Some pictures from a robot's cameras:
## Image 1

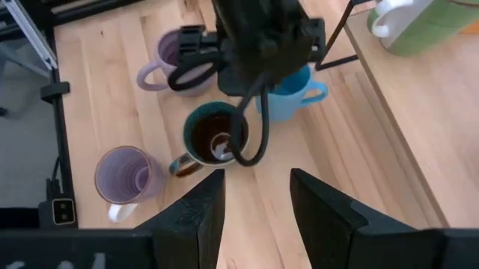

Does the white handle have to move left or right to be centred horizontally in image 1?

right

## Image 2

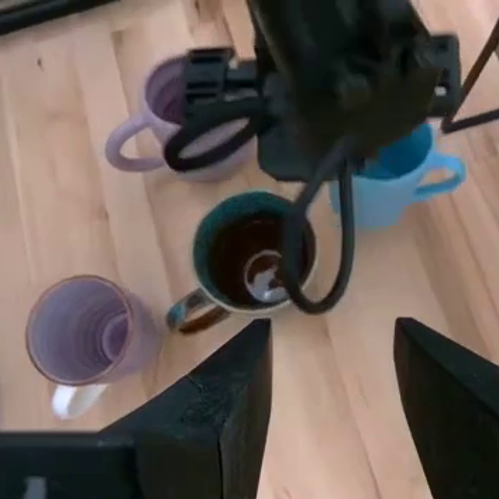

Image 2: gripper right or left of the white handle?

right

